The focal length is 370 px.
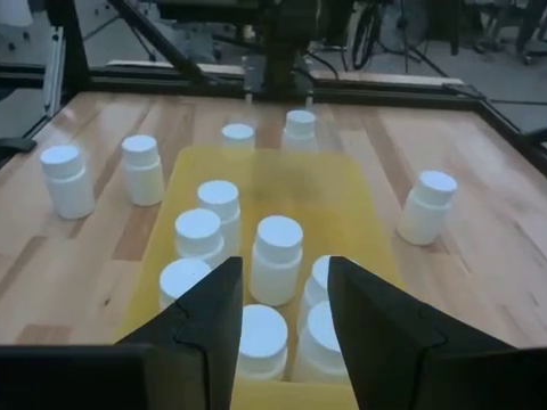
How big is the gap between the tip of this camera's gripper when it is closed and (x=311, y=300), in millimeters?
160

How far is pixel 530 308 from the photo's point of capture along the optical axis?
341 millimetres

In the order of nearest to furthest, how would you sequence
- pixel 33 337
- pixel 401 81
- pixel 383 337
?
pixel 383 337 → pixel 33 337 → pixel 401 81

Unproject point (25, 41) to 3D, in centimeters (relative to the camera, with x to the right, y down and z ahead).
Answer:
(-210.3, -138.8, 300.4)

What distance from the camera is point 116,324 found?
0.290 m

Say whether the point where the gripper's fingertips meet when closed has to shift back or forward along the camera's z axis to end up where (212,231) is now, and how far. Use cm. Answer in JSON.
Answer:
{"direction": "forward", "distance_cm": 17.1}

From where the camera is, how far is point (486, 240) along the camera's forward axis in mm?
410

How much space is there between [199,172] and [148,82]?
353 millimetres

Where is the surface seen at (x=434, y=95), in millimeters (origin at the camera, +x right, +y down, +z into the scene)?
(296, -203, 703)

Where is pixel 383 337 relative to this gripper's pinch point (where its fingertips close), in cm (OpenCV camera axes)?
(1.7, 0.6, -3.7)

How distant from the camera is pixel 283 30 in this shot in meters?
0.593

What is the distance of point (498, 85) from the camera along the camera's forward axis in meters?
3.179

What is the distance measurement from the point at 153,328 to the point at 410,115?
67.7 cm

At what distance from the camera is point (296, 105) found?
66.2cm

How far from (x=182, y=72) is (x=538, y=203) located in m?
0.566

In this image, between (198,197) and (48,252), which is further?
(48,252)

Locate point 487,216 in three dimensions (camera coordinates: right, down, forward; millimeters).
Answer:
(247, 14, 444)

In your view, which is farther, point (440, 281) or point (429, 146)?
point (429, 146)

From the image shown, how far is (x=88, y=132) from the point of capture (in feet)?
1.738

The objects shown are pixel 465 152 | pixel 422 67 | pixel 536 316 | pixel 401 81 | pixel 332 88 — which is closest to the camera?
pixel 536 316

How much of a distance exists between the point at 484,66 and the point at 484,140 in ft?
11.676

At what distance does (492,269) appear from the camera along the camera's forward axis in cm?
37.6

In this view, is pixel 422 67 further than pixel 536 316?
Yes

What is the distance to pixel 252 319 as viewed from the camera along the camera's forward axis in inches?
8.78

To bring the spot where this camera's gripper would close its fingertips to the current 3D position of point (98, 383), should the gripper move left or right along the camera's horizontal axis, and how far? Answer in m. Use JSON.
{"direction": "left", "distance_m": 0.021}

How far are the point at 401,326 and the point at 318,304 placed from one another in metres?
0.175
